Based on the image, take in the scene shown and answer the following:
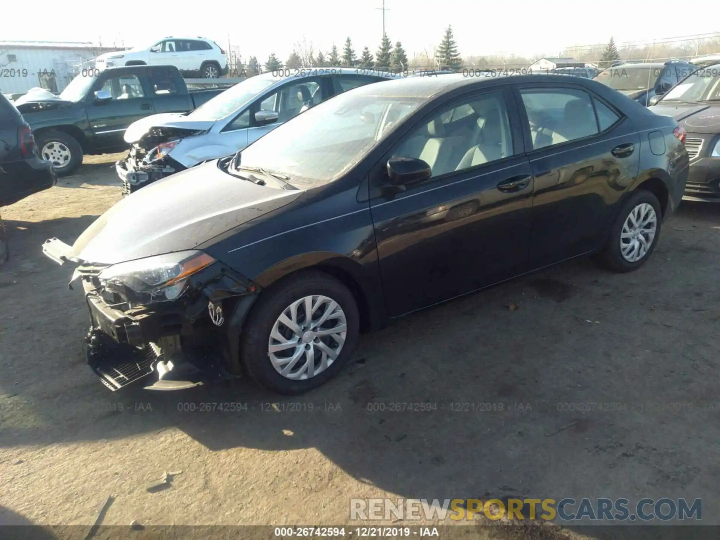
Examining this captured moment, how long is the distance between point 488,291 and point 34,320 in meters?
3.67

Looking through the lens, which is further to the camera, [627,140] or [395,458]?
[627,140]

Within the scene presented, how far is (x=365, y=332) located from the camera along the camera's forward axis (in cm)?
362

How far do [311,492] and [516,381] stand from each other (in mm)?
1481

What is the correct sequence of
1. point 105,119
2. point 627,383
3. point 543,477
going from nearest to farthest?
point 543,477, point 627,383, point 105,119

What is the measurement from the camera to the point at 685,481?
2580 mm

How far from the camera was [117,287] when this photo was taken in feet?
9.69

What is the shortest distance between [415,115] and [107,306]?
218 cm

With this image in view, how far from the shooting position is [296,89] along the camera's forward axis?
752cm

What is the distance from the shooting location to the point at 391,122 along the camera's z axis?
3.62 metres

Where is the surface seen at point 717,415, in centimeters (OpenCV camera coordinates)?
(195, 79, 304)

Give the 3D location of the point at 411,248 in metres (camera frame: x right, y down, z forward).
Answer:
(0.32, -0.13, 3.47)

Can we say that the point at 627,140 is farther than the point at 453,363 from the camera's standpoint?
Yes

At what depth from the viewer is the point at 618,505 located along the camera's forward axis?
248cm

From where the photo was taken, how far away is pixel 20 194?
6.65 metres

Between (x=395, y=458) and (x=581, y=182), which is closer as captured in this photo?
(x=395, y=458)

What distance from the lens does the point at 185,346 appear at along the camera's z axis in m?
3.01

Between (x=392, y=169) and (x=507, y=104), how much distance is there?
3.99ft

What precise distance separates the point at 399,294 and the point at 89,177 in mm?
8818

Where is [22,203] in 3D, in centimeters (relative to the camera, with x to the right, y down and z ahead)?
(-509, -101, 840)

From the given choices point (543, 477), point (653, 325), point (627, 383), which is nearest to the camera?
point (543, 477)

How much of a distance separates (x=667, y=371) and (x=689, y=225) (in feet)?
11.4

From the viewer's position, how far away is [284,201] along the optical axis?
10.7 ft
